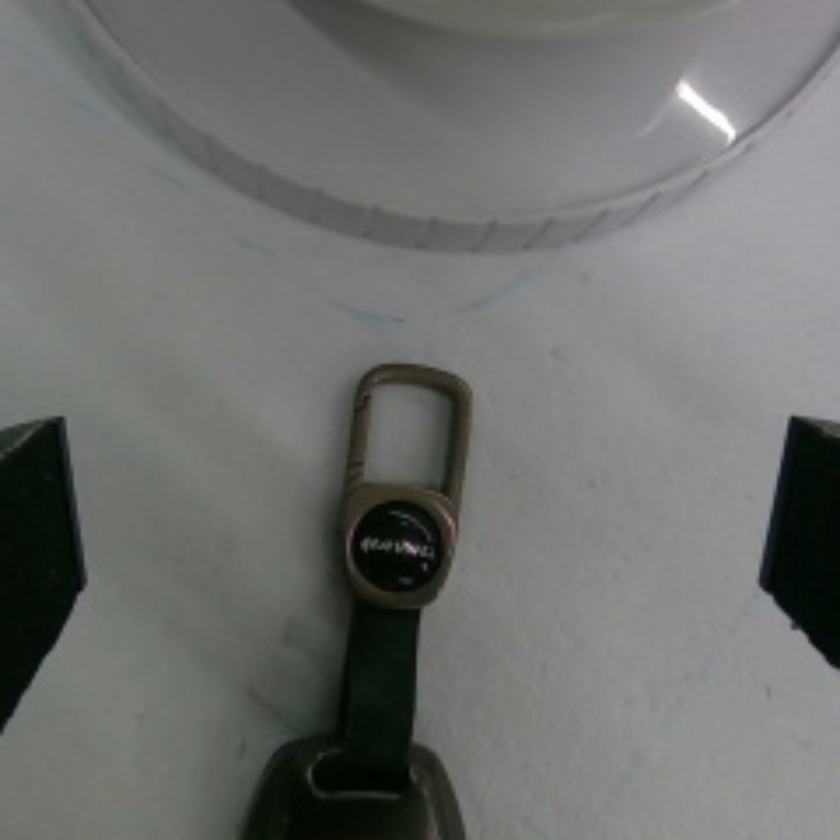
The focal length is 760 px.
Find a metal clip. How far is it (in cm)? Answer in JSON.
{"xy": [397, 516], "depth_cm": 13.3}
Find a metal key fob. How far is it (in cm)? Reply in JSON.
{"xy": [351, 785], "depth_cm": 12.3}
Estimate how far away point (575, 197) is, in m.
0.132
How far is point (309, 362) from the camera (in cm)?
13.9
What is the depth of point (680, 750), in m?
0.140
